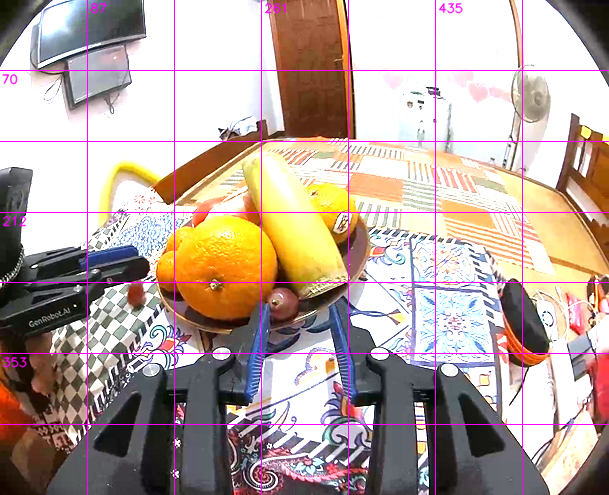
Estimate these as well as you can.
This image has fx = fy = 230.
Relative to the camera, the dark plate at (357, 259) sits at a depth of 6.8 inches.
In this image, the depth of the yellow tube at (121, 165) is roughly 38.5 inches.
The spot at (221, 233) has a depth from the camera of 4.9 inches.
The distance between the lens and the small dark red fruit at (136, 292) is 7.6 inches.
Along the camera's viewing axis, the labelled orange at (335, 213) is 6.9 inches out.
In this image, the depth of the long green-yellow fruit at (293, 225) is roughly 5.6 inches.
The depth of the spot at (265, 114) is 91.3 inches.
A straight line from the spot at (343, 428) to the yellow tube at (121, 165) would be 57.4 inches long.
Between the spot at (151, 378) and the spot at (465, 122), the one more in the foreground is the spot at (151, 378).
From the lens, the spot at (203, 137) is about 62.0 inches away.
